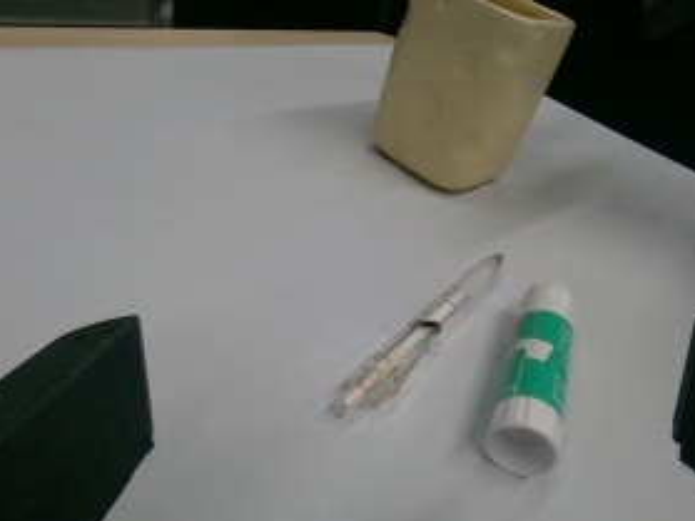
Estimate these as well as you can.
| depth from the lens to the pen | 22.8 cm |
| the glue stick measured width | 2.4 cm |
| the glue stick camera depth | 20.5 cm |
